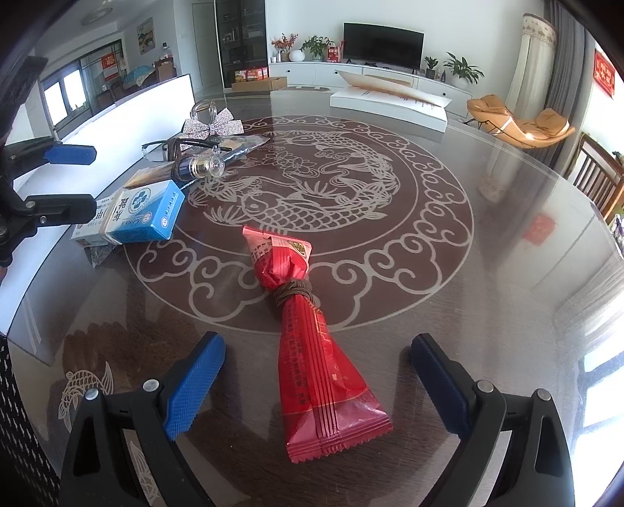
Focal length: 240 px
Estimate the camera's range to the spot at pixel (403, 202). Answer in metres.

0.189 m

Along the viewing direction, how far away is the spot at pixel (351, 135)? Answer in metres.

0.274 m

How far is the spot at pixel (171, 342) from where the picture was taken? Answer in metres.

0.117 m

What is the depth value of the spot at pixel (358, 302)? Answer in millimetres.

134 mm

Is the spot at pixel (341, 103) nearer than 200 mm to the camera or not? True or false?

false

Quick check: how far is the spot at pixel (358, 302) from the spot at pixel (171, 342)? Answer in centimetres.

11.3 cm

